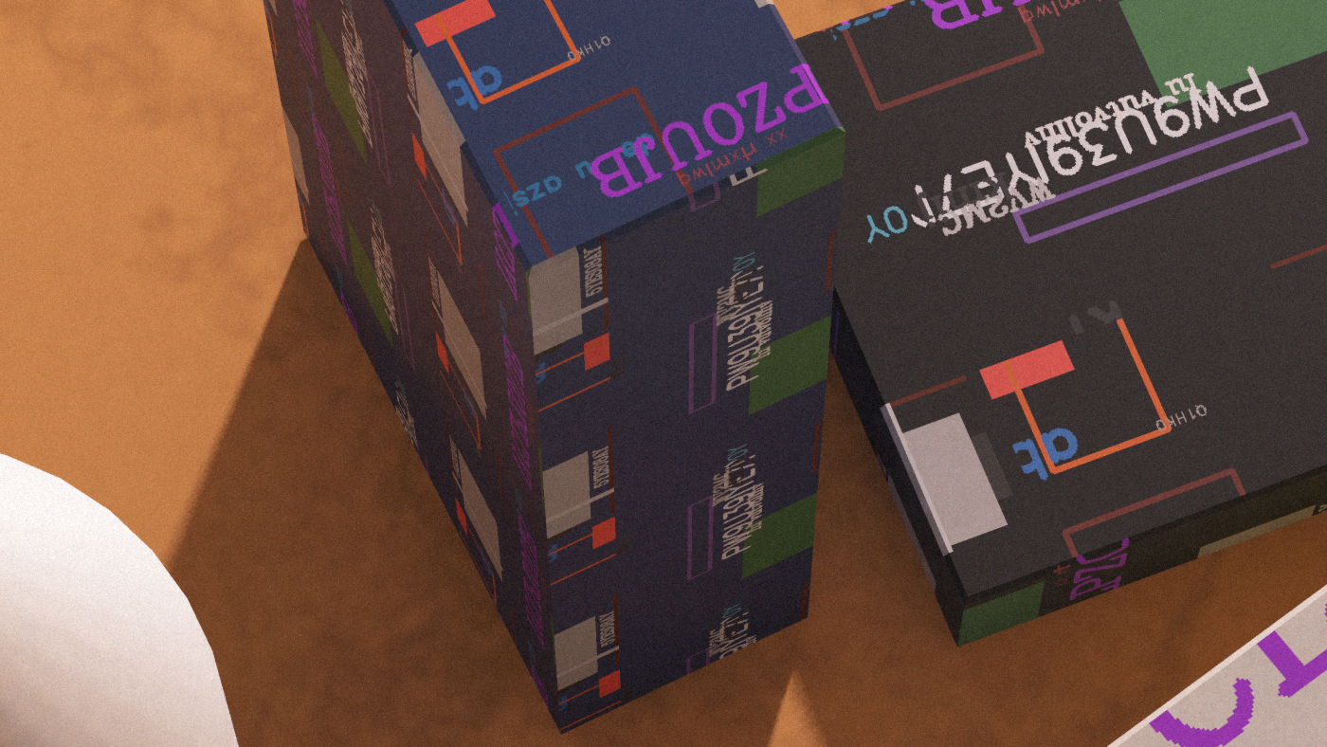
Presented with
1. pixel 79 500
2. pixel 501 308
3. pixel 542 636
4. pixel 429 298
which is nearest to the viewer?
pixel 79 500

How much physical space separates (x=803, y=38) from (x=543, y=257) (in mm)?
187

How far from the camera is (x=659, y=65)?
22.49 inches

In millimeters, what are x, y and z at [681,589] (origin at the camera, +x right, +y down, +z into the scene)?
(2, 30, 691)

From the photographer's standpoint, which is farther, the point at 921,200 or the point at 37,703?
the point at 921,200

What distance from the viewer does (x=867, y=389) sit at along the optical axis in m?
0.727

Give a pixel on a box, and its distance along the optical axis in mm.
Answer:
[587, 302], 578 mm

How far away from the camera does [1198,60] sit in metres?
0.741

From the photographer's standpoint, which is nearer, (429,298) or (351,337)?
(429,298)

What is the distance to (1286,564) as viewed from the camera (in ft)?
2.411

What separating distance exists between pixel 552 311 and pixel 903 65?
0.580ft

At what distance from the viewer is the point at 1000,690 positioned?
72.8 centimetres

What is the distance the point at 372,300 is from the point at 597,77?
145 mm

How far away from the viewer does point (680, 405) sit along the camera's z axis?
62.4 cm

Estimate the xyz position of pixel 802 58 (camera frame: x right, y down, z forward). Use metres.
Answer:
(0.016, -0.036, 0.572)

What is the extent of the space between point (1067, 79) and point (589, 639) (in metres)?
0.117

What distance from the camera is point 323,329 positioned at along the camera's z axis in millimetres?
748

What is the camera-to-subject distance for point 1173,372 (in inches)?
28.48
